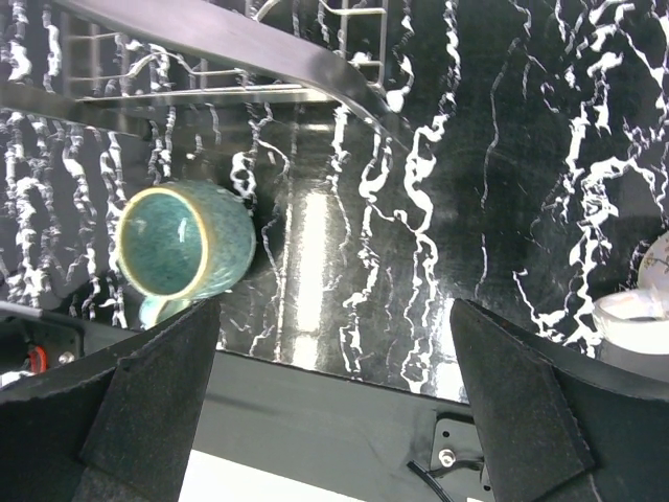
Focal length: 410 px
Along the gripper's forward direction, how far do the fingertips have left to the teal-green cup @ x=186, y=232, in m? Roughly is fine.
0.20

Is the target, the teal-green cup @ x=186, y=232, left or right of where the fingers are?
left

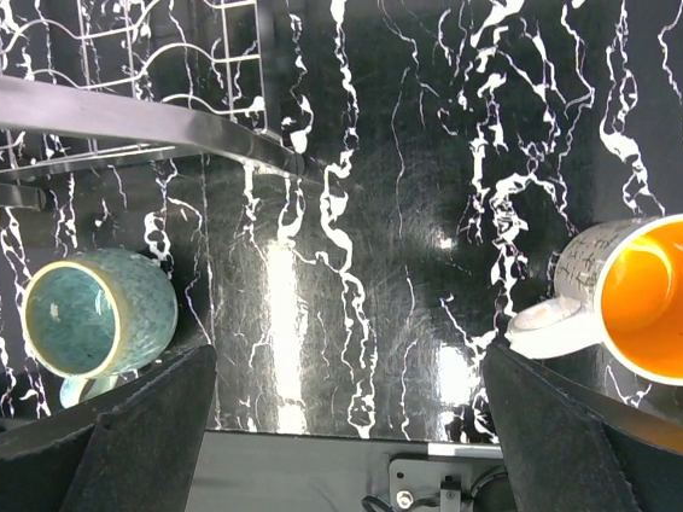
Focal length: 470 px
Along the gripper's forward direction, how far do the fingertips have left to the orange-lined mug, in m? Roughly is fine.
0.14

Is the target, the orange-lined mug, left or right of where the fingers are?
right

